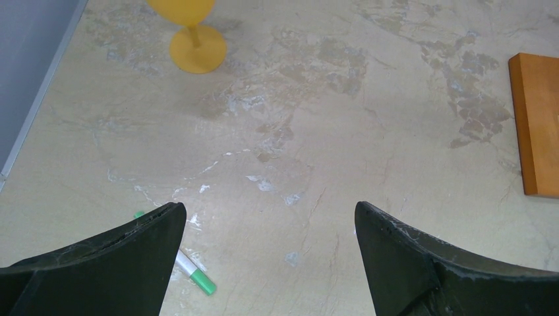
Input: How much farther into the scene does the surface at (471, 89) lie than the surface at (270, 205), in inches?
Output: 2.8 in
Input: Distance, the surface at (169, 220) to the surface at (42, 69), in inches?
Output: 14.3 in
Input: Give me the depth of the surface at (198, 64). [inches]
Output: 14.7 in
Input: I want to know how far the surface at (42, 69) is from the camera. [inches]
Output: 13.8 in
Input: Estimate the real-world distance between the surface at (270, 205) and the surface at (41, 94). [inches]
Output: 12.3 in
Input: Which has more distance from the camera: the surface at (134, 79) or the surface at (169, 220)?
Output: the surface at (134, 79)
